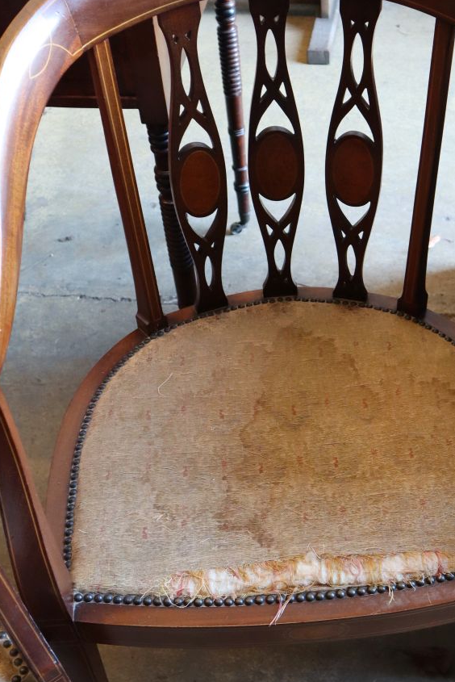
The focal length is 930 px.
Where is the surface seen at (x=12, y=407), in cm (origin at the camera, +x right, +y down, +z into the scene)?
(-42, 13, 187)

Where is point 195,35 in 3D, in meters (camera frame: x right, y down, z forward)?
(-0.04, -0.39, 1.23)

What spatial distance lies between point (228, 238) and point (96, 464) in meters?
1.18

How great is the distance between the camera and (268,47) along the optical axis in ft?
8.88

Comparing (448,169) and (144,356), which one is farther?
(448,169)

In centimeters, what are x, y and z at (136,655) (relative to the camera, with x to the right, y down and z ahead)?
(-15, 50, 145)

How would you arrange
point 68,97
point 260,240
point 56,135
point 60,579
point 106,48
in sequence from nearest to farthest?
1. point 60,579
2. point 106,48
3. point 68,97
4. point 260,240
5. point 56,135

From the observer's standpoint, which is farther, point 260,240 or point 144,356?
point 260,240

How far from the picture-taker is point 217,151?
1264 mm

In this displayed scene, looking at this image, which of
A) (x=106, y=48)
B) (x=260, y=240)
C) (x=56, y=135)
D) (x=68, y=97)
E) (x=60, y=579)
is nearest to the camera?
(x=60, y=579)

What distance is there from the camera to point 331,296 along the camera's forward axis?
1.33 m

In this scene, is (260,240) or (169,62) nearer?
(169,62)

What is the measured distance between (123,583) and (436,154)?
25.8 inches

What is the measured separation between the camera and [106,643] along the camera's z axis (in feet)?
3.35

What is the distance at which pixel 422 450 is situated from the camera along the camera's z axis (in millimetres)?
1085

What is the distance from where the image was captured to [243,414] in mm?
1159

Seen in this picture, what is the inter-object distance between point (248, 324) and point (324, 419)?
0.22m

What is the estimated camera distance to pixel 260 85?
1.22 metres

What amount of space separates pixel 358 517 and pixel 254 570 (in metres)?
0.13

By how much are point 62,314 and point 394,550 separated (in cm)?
124

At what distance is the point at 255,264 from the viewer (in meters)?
2.14

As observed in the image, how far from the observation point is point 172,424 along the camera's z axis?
1155mm

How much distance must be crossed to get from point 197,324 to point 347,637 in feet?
1.64
